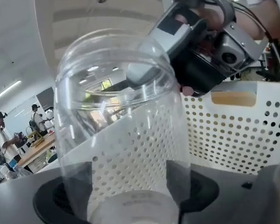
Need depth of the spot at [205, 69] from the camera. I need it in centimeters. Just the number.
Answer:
9.4
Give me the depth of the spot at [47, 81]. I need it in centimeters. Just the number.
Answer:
310.3
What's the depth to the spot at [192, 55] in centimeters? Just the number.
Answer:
9.3
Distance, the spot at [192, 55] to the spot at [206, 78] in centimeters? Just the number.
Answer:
3.1
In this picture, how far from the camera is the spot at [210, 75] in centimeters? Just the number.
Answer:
9.6
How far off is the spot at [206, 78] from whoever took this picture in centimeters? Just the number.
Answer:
9.8
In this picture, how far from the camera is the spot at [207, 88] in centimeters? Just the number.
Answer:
10.3
